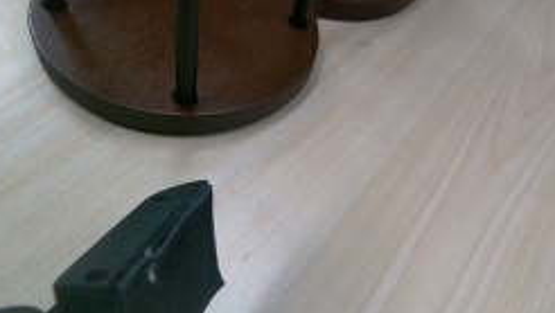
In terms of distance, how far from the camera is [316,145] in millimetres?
188

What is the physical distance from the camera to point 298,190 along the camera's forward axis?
0.174 metres

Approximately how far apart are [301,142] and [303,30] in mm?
54

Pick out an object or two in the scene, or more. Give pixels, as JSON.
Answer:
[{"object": "dark brown two-ring cup holder", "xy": [134, 50]}]

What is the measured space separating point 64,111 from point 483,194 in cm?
15.7

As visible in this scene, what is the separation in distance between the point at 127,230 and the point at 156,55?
11.7 centimetres

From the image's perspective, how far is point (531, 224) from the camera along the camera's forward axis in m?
0.178

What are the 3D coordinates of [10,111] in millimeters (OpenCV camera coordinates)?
(-88, -15, 179)

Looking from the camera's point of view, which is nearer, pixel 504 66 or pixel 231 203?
pixel 231 203

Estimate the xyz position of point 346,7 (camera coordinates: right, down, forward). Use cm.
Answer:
(3.3, -7.0, 23.0)

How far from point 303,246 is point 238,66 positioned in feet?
0.244

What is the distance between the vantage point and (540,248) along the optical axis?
17.2 centimetres

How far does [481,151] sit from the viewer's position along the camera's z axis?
0.198 m

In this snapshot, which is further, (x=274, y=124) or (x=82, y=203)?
(x=274, y=124)

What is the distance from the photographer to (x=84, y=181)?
166 millimetres

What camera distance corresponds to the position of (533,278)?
16.4 centimetres

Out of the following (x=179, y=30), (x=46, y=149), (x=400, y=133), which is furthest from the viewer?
(x=400, y=133)

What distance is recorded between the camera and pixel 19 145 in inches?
6.74
